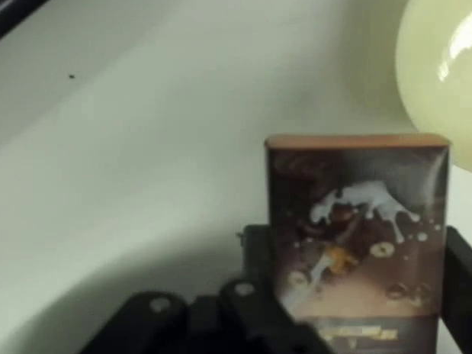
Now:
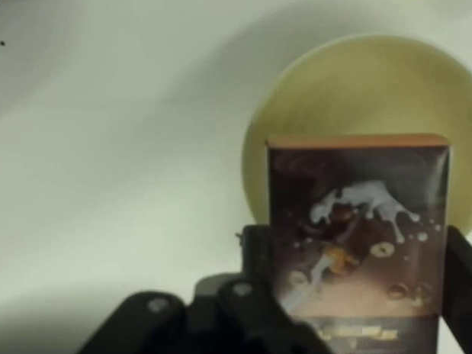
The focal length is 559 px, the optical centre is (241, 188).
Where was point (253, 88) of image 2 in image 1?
[382, 0]
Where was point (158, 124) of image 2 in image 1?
[285, 48]
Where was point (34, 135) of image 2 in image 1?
[159, 72]
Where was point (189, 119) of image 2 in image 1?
[317, 40]
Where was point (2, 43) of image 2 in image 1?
out of view
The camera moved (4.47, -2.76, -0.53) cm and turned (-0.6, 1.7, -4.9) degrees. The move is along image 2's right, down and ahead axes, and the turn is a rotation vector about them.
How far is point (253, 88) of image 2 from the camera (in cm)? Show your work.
In image 1: (382, 0)
Lens distortion: small
Corrected for the turn = (382, 0) rotated by (0.6, -1.7, 4.9) degrees = (381, 7)
Disparity in x = 381 - 253 = 128 px
Pixels from centre = 381 - 241 = 140 px
Depth = (focal length × move right - pixels from centre × move ahead) / disparity = (559 × 4.47 - 140 × (-0.53)) / 128 = (2498.73 - (-74.2)) / 128 = 2572.93 / 128 = 20.1 cm
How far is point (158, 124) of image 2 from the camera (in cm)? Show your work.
In image 1: (285, 48)
Lens distortion: small
Corrected for the turn = (285, 48) rotated by (0.6, -1.7, 4.9) degrees = (281, 46)
Disparity in x = 281 - 158 = 123 px
Pixels from centre = 281 - 241 = 40 px
Depth = (focal length × move right - pixels from centre × move ahead) / disparity = (559 × 4.47 - 40 × (-0.53)) / 123 = (2498.73 - (-21.2)) / 123 = 2519.93 / 123 = 20.5 cm
